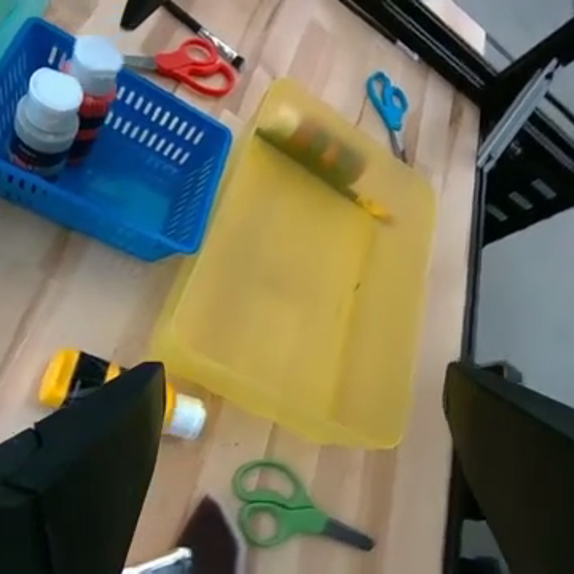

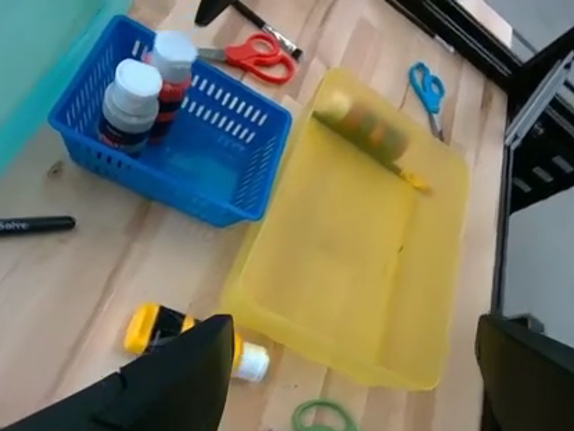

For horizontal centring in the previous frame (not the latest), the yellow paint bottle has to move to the right.
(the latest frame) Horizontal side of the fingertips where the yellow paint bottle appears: left
